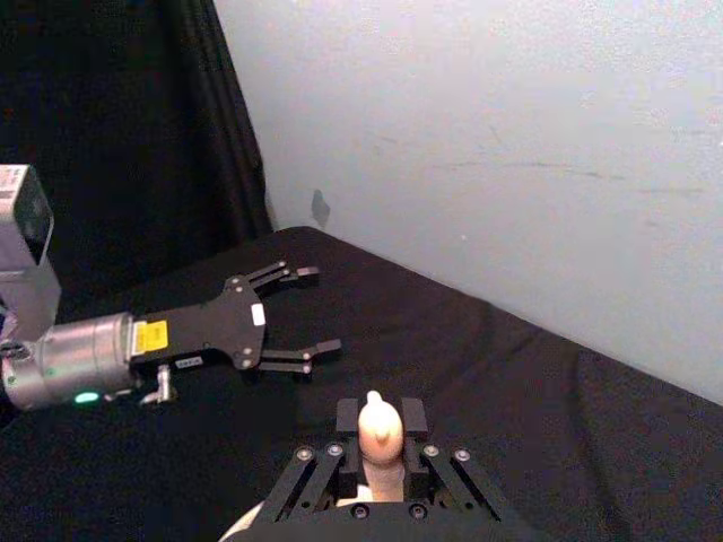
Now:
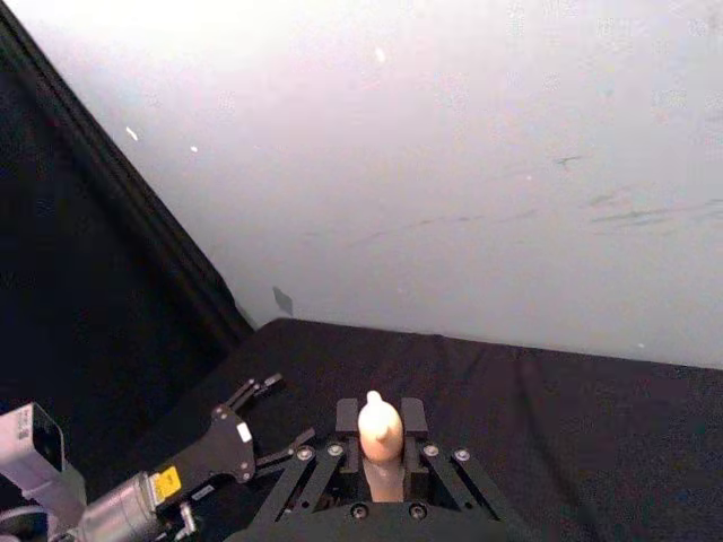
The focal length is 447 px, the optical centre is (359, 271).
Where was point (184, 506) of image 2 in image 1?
[163, 369]
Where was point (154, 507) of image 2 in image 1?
[129, 356]
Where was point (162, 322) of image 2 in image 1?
[185, 183]
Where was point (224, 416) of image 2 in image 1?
[239, 289]
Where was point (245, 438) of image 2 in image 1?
[257, 322]
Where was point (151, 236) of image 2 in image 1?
[207, 88]
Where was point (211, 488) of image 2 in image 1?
[200, 361]
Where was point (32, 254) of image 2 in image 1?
[75, 53]
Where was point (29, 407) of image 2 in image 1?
[23, 168]
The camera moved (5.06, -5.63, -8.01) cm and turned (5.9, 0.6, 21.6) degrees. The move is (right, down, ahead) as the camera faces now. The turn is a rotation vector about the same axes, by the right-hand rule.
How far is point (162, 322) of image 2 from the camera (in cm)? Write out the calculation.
Same point in image 1: (185, 183)
Lens distortion: small
Corrected for the turn = (185, 183) rotated by (-5.9, -0.6, -21.6) degrees = (169, 299)
Shift in y = 299 - 322 = -23 px
Pixels from centre = 299 - 271 = 28 px
Depth = (focal length * move down - pixels from centre * move ahead) / shift = (447 * (-5.63) - 28 * (-8.01)) / (-23) = (-2516.61 - (-224.28)) / (-23) = -2292.33 / (-23) = 99.7 cm
